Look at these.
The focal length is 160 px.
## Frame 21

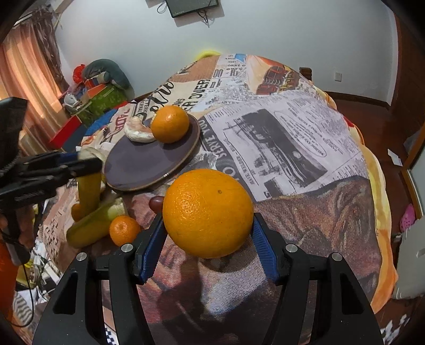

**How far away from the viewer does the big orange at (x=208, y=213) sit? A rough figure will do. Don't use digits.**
ninety millimetres

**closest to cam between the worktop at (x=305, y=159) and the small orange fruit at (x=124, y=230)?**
the small orange fruit

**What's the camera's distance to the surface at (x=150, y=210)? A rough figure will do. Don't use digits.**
one hundred ninety-five millimetres

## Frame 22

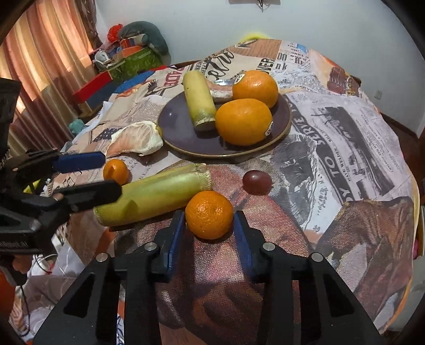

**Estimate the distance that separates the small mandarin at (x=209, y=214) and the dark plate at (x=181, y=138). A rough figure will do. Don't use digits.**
one hundred twenty-six millimetres

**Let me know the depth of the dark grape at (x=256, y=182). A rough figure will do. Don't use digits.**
one hundred thirty-nine millimetres

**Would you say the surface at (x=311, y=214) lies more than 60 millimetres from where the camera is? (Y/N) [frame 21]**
Y

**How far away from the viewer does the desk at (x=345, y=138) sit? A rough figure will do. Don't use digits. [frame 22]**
one hundred sixty-three millimetres

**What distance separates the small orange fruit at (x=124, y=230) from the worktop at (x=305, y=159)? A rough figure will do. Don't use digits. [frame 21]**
two hundred forty-three millimetres

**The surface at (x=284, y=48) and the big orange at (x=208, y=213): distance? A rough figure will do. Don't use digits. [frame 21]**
one thousand five hundred sixty-one millimetres

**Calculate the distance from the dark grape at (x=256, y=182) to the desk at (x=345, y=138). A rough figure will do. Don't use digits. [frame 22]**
one hundred sixty millimetres

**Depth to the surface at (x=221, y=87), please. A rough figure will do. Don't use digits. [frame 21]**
four hundred thirty-one millimetres

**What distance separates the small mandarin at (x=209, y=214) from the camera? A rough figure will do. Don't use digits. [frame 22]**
one hundred ten millimetres

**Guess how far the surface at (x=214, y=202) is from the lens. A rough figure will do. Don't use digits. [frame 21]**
ninety-three millimetres

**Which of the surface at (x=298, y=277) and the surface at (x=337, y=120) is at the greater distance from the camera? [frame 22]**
the surface at (x=337, y=120)

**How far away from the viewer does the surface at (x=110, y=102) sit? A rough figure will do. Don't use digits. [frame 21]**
one thousand three hundred thirty-two millimetres

